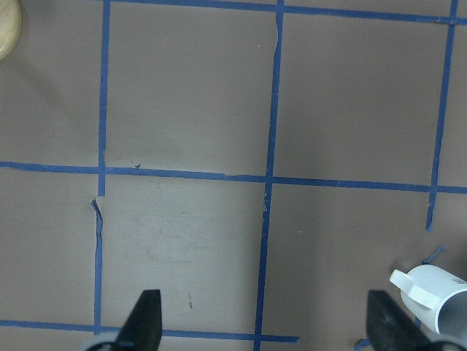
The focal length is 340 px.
Q: What's the horizontal offset of the cup near column 433, row 294 from the tool tip in this view, in centimetres?
A: right by 23.6
Q: what is distance of the cup near column 433, row 294 to the camera
Use centimetres. Just the number.
A: 42.1
